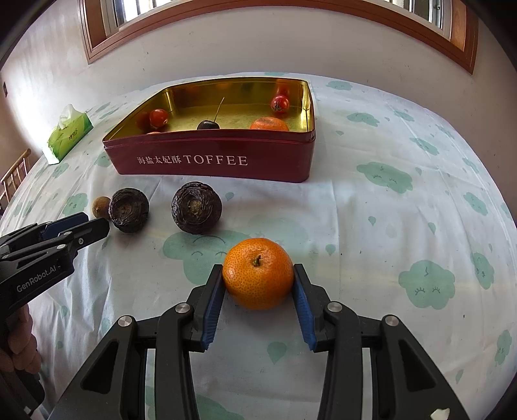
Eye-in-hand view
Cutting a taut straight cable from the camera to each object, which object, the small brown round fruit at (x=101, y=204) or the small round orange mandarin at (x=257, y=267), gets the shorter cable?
the small round orange mandarin

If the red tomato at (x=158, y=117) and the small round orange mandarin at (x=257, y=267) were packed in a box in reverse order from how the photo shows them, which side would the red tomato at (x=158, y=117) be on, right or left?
right

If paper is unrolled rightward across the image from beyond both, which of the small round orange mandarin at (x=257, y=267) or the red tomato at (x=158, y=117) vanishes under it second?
the small round orange mandarin

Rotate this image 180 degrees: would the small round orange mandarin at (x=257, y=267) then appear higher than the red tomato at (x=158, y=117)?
yes

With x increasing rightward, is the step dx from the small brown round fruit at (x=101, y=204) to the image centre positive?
yes

